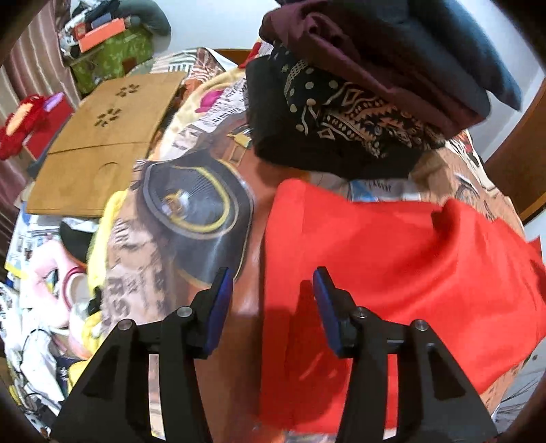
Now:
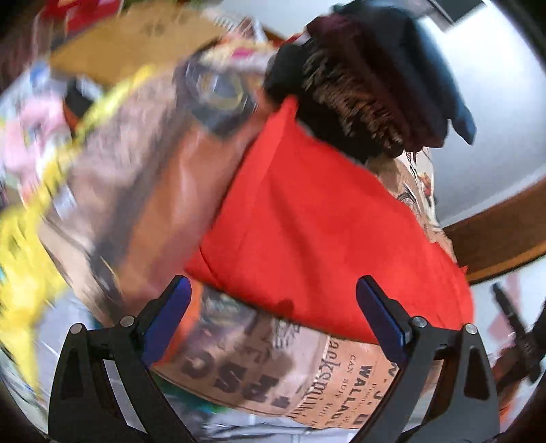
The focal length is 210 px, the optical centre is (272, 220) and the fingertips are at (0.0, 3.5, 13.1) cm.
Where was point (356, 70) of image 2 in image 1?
[360, 82]
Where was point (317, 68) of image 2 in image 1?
[306, 94]
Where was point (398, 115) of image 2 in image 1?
[430, 111]
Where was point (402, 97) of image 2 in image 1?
[431, 88]
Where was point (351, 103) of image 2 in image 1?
[371, 124]
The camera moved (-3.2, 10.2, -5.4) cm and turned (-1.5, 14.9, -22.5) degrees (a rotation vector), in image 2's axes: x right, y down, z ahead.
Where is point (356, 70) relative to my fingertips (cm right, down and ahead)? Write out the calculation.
Match in image 1: (360, 82)
Lens distortion: too large to triangulate
Estimated depth: about 19.3 cm
Right of the camera: about 10.2 cm
Down from the camera: about -18.3 cm
From the fingertips = (right, down, depth) - fingertips = (10.2, -18.3, 19.3) - (0.0, 3.5, 13.1) = (10.2, -21.8, 6.2) cm
Between the fingers? no
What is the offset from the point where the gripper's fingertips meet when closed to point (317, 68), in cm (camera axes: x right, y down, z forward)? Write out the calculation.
Match in image 1: (306, 94)
Lens distortion: too large to triangulate
Estimated depth: about 22.2 cm
Right of the camera: about 6.0 cm
Down from the camera: about -20.4 cm
From the fingertips = (right, down, depth) - fingertips = (6.0, -20.4, 22.2) - (0.0, 3.5, 13.1) = (6.0, -23.9, 9.1) cm
Between the fingers? no
